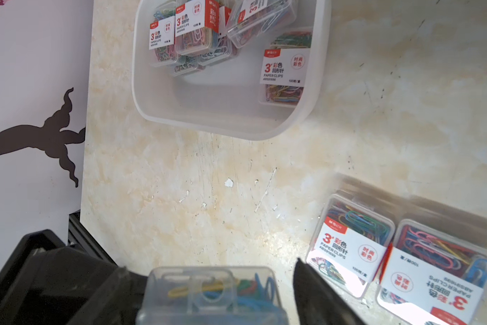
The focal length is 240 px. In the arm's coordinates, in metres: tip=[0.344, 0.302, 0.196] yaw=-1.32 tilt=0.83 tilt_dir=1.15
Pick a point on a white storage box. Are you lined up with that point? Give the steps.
White storage box: at (207, 100)
Spot straight below the gripper: (328, 208)
Gap right in the image: about -0.157 m
Gap up in the image: about 0.111 m
Image right, in the arm's axes = (cos(yaw), sin(yaw)) = (cos(-1.32), sin(-1.32)) = (0.248, -0.969)
Image up, in the arm's axes = (-sin(yaw), cos(yaw)) = (0.969, 0.248)
Move = gap right * image right + gap up * image up = -0.157 * (0.248, -0.969) + 0.111 * (0.969, 0.248) = (0.069, 0.180) m
Target = tip + move = (0.344, 0.302) + (0.069, 0.180) = (0.413, 0.482) m
Distance to move = sqrt(0.069^2 + 0.180^2) = 0.193 m
Lined up (within 0.02 m)? 0.193 >= 0.02, so no
